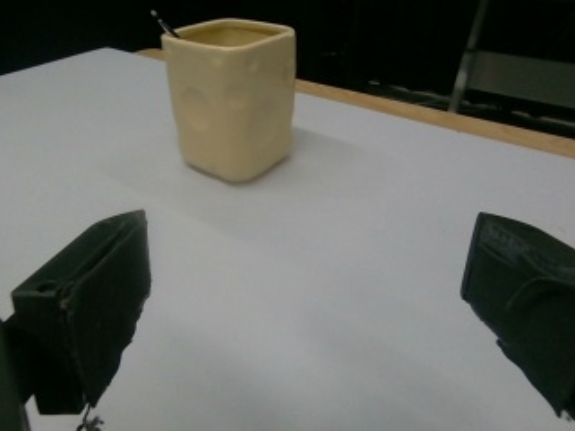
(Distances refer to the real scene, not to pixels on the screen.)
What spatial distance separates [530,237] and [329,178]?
0.259m

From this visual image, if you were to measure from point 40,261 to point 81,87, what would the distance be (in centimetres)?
35.5

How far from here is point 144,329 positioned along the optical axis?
0.209 metres

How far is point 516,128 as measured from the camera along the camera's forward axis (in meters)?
0.472

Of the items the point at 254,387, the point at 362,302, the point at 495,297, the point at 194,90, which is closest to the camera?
the point at 495,297

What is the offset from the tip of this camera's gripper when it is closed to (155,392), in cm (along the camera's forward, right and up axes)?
(6.9, -6.6, -7.8)

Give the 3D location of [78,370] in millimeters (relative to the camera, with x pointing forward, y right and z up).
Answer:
(63, -35, -26)

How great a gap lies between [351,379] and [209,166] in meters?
0.204

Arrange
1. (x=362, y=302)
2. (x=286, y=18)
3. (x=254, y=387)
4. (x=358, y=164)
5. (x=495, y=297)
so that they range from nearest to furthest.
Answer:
(x=495, y=297) → (x=254, y=387) → (x=362, y=302) → (x=358, y=164) → (x=286, y=18)

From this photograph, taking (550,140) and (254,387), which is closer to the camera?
(254,387)

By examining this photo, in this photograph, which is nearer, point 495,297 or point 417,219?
point 495,297

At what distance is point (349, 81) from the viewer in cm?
185.3

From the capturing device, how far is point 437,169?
1.153 ft

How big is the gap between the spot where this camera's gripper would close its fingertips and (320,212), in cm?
18.6

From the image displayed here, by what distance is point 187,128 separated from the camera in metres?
0.312

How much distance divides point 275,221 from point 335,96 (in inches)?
12.65

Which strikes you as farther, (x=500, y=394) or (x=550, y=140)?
(x=550, y=140)

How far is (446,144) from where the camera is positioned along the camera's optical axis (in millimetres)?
390

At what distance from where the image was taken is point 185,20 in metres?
1.547

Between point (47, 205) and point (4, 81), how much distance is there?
0.362 meters

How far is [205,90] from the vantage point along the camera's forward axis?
278 mm

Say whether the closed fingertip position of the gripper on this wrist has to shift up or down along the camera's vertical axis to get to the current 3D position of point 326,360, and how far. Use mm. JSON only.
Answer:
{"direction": "down", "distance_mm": 67}

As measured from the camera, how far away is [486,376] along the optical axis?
0.637ft

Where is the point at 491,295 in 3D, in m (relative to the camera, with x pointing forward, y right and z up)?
(0.086, 0.044, -0.017)

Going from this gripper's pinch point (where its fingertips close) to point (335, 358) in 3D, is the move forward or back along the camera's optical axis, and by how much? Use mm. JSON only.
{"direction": "forward", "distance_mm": 87}

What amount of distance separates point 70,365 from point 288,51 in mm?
278

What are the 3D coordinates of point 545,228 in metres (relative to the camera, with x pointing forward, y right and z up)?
(0.286, 0.183, -0.010)
